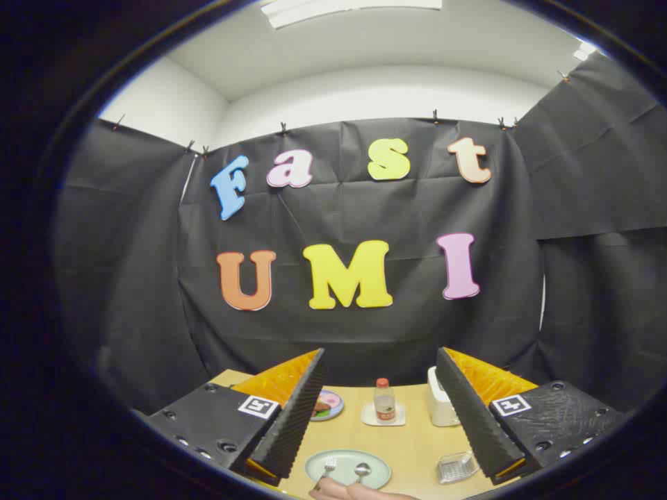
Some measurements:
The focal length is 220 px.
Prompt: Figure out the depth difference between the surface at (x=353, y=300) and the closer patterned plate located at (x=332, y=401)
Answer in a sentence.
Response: The surface at (x=353, y=300) sits deeper in the scene than the patterned plate located at (x=332, y=401), by 26.6 cm.

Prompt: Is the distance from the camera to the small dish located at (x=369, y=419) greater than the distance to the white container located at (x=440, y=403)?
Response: yes

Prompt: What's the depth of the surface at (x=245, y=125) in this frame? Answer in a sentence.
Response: The surface at (x=245, y=125) has a depth from the camera of 123.7 cm.

